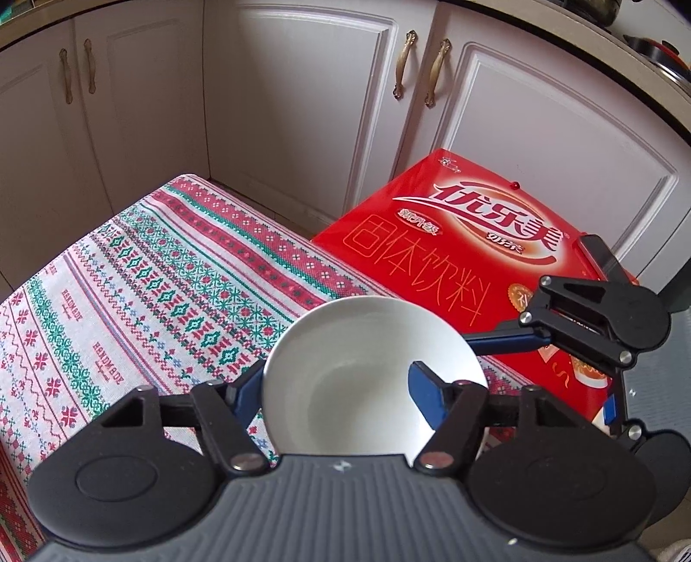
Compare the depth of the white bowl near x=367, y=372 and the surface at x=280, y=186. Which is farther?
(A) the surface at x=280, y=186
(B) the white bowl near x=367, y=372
A
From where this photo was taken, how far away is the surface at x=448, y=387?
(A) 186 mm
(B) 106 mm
B
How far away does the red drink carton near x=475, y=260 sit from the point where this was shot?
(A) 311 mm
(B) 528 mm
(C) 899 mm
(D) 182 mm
A
